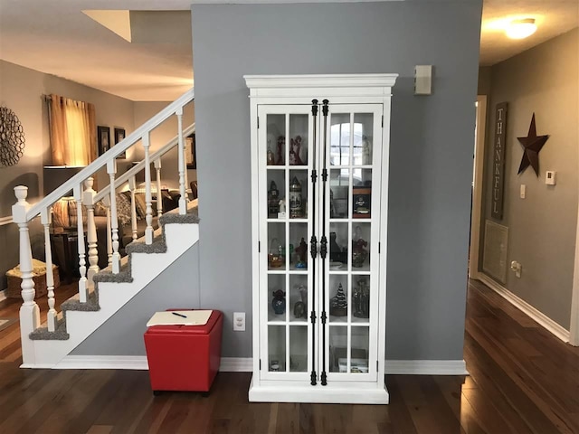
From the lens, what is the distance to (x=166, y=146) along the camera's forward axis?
11.8ft

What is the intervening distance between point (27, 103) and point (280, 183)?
3.73m

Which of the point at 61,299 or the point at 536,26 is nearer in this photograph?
the point at 536,26

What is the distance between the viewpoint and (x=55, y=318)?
317 cm

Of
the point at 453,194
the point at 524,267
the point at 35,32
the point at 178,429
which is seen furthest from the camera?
the point at 524,267

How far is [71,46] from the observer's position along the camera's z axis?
13.4 feet

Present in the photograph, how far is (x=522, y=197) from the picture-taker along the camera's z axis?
4.32 metres

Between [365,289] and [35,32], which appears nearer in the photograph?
[365,289]

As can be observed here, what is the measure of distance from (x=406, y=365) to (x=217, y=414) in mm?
1240

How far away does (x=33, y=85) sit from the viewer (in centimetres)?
518

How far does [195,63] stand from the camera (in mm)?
2934

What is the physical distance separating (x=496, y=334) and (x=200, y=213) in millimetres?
2434

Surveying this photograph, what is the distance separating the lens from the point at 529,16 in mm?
3215

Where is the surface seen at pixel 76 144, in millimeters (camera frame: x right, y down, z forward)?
(-2619, -895, 5961)

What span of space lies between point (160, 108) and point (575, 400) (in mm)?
7380

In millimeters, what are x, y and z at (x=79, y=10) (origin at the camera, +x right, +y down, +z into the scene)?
(-1332, -1309, 3070)

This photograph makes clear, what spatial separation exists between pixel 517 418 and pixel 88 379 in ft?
8.26

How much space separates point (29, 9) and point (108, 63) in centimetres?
188

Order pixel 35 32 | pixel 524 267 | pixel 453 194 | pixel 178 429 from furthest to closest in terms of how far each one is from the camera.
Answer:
pixel 524 267
pixel 35 32
pixel 453 194
pixel 178 429

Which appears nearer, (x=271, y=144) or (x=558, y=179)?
(x=271, y=144)

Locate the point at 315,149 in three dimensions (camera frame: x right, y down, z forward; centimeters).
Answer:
(14, -36, 262)

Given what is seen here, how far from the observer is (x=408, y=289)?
10.0 feet

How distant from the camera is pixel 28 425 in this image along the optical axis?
253cm
